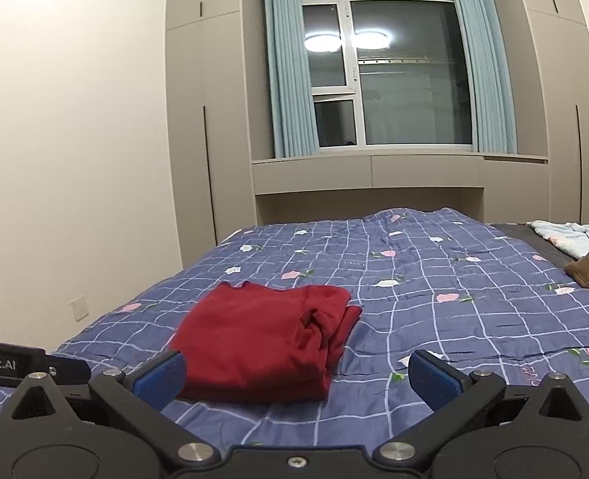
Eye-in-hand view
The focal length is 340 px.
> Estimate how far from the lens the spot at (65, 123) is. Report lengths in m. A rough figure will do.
approximately 1.18 meters
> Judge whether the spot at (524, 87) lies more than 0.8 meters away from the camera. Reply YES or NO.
YES
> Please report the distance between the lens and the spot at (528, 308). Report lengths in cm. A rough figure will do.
approximately 44 centimeters
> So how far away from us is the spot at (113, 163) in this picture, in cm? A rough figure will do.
approximately 151 centimeters
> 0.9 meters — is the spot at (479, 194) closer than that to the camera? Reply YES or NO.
NO
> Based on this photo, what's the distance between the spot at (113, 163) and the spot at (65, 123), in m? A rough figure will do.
approximately 0.37 meters
